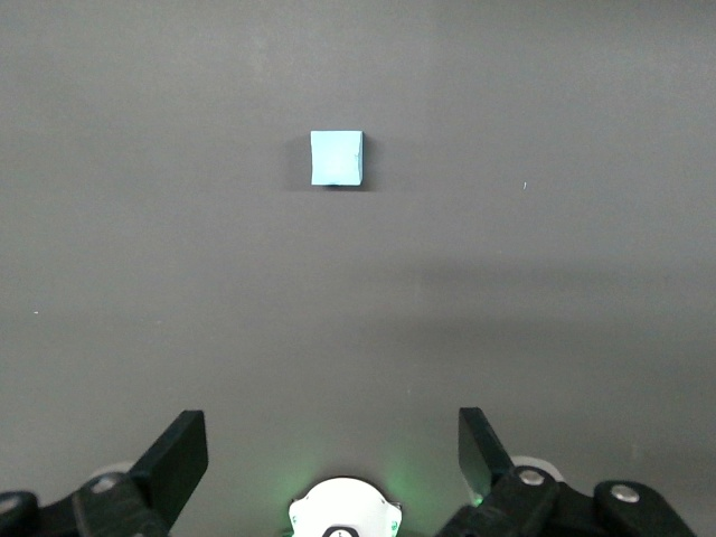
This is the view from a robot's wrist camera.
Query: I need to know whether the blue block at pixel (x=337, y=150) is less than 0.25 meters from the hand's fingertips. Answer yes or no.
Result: No.
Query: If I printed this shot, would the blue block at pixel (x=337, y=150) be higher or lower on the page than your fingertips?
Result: Higher.
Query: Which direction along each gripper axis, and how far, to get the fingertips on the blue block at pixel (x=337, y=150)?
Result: 0.020 meters to the left, 0.179 meters up, 0.381 meters forward.
